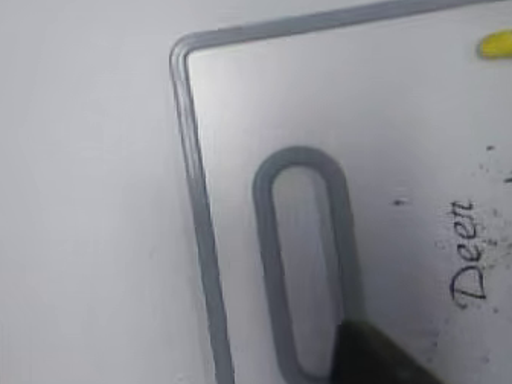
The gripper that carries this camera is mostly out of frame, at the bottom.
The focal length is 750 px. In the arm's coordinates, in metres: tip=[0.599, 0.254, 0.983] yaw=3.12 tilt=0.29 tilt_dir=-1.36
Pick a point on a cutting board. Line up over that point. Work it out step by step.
Cutting board: pixel (485, 229)
Going straight down, the gripper lands at: (188, 215)
Error right in the image: about 0.126 m
Error up in the image: about -0.002 m
Image right, in the arm's axes = (cos(yaw), sin(yaw)) = (cos(3.12), sin(3.12)) = (-1.000, 0.022)
Image up, in the arm's axes = (-sin(yaw), cos(yaw)) = (-0.022, -1.000)
Move = error right * image right + error up * image up = 0.126 * (-1.000, 0.022) + (-0.002) * (-0.022, -1.000) = (-0.126, 0.005) m
Goal = tip + move = (0.599, 0.254) + (-0.126, 0.005) = (0.473, 0.259) m
Length of the move = sqrt((-0.126)^2 + 0.005^2) = 0.126 m
Lined up already (within 0.02 m)? 0.126 >= 0.02, so no
